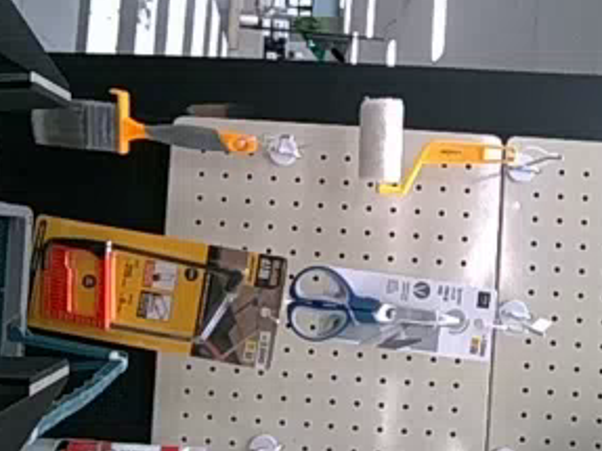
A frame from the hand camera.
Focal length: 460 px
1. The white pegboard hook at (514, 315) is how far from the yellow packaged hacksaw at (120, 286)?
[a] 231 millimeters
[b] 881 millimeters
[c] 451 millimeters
c
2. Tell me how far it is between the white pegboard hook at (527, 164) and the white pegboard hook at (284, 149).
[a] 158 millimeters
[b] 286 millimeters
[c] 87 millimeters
b
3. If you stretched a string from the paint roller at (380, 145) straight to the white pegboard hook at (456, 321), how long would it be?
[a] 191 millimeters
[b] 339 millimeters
a
